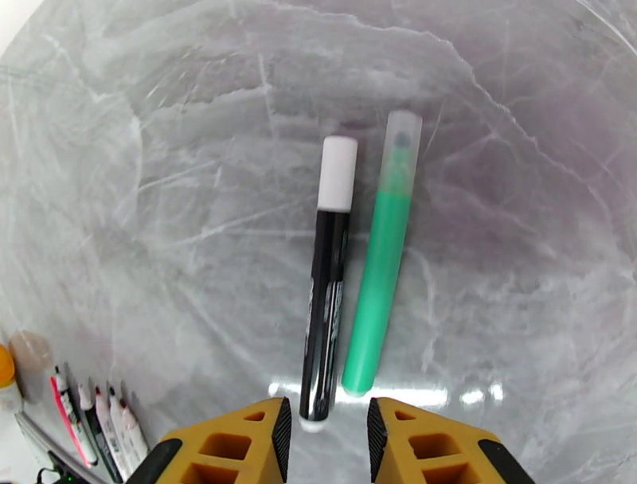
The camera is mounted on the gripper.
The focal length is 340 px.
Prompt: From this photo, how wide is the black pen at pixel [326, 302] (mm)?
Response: ~14 millimeters

